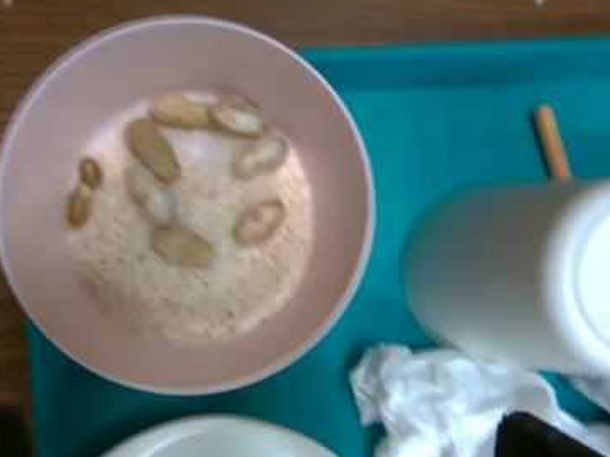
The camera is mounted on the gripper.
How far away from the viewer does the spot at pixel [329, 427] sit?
22 cm.

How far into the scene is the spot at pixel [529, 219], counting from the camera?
17 cm.

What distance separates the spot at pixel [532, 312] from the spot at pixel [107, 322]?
14 cm.

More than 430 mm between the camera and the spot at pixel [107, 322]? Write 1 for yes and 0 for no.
0

